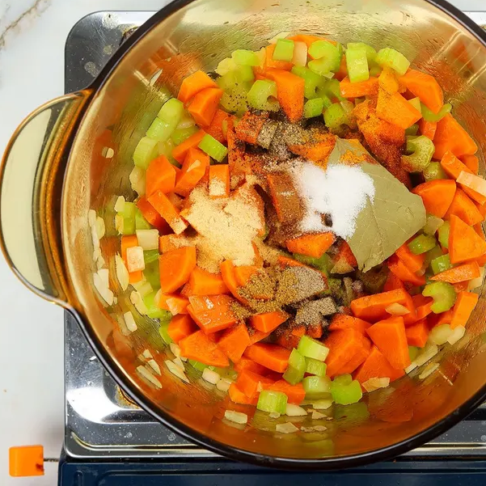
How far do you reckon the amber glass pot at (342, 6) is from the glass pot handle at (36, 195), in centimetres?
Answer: About 18.8 cm, straight-line.
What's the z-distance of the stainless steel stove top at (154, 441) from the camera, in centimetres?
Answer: It's roughly 50.6 cm from the lens.
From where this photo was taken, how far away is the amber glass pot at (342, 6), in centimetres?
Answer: Roughly 46.4 cm.
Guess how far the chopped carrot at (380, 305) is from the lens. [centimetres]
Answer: Depth: 45.7 cm.
